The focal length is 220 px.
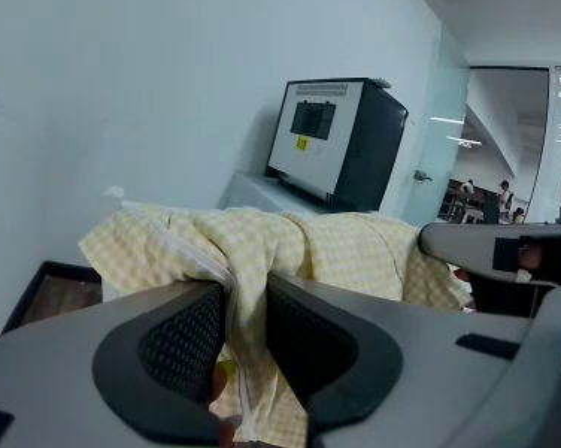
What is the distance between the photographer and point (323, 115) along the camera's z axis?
76.7 cm

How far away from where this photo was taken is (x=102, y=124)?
2.326ft

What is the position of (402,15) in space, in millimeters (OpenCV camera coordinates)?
(1019, -1479, 1175)

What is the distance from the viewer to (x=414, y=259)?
6.75 inches

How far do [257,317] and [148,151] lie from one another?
1015 millimetres

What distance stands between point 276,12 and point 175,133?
2.674 ft

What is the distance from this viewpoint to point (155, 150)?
874 mm

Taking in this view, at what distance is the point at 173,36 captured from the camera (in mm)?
673

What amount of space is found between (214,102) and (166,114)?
0.757 ft

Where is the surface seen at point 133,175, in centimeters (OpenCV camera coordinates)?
(-66.6, -19.4, 87.4)

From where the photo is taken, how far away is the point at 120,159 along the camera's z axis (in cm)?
81.3

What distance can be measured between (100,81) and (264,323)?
3.567 ft

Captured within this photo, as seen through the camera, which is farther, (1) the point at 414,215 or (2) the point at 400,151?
(1) the point at 414,215

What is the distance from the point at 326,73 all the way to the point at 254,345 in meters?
1.36

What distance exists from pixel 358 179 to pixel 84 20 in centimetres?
131.6

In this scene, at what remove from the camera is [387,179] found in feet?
3.13

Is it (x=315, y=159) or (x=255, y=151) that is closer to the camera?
(x=315, y=159)

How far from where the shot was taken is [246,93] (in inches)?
37.32

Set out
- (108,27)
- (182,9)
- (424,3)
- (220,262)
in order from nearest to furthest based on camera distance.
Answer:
1. (220,262)
2. (108,27)
3. (182,9)
4. (424,3)

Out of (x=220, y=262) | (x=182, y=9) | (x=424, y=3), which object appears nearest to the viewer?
(x=220, y=262)

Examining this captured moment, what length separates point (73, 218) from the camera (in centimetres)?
81.8

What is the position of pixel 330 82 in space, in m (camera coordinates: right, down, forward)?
(0.203, -0.506, 0.724)

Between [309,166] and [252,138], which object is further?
[252,138]
